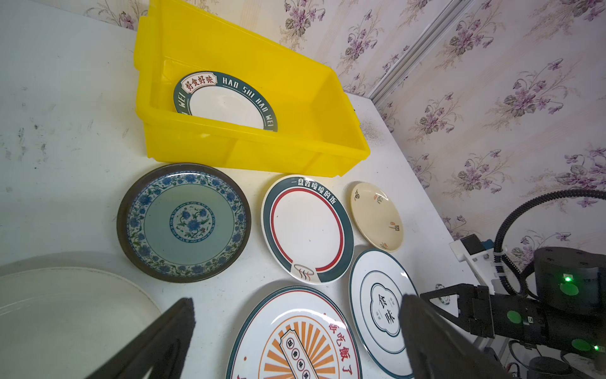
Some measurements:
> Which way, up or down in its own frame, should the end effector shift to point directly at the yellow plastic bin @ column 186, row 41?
up
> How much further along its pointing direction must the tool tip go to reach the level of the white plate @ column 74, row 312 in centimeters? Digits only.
6.6
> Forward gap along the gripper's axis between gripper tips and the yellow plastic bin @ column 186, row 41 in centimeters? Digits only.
38.3
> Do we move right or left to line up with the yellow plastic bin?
left
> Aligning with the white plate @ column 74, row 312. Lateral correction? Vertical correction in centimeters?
20.4 left and 9.5 down
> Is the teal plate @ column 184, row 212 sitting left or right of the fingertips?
left
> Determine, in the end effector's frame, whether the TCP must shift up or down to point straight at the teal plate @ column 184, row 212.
down
